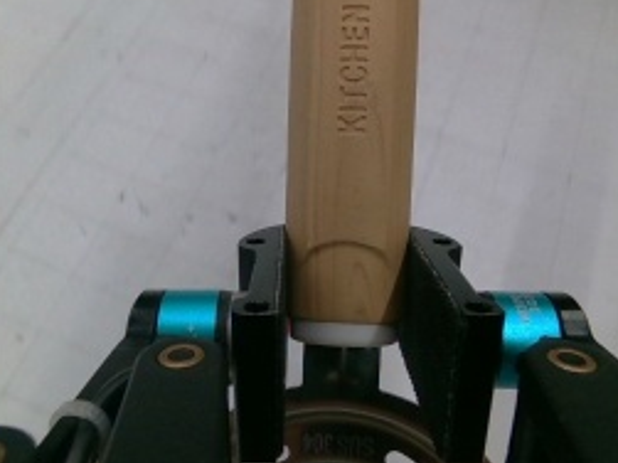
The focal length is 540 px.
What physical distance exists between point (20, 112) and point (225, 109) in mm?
75

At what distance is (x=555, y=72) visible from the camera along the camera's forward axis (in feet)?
0.707

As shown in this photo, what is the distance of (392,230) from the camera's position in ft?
0.267

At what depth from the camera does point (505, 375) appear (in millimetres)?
74

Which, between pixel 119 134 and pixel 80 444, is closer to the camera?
pixel 80 444

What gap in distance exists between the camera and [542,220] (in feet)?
0.608

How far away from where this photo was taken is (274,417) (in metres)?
0.076

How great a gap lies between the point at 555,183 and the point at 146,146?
0.146m

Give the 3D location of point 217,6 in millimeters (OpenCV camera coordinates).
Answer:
(-38, -93, 222)

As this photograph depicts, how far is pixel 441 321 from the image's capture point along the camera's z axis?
0.072 m

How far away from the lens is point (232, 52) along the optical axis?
0.211m

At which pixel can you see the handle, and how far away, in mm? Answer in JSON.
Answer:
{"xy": [350, 136], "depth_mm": 81}

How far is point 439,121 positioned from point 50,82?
14.7cm

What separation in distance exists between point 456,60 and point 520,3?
0.046 m

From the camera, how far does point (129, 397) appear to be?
61 mm

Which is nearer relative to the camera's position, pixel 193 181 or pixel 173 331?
pixel 173 331

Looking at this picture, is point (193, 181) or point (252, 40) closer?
point (193, 181)

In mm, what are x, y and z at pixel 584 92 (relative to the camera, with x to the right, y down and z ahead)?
(107, -54, 212)
